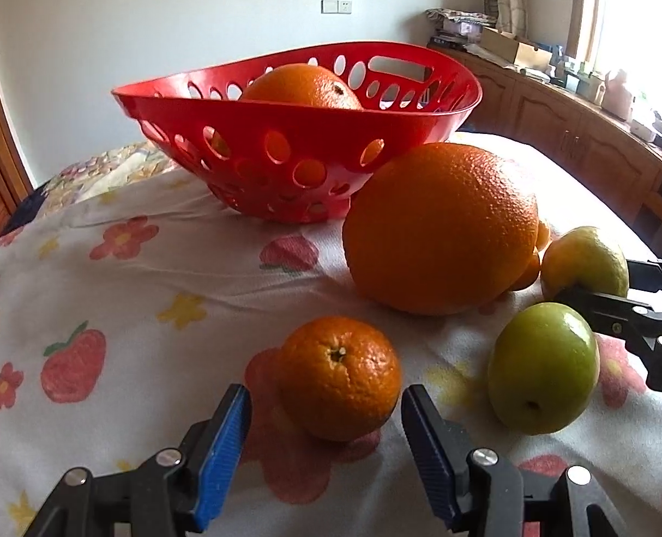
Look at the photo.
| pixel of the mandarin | (339,378) |
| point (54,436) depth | 10 cm |
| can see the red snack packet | False |
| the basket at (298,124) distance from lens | 12 cm |
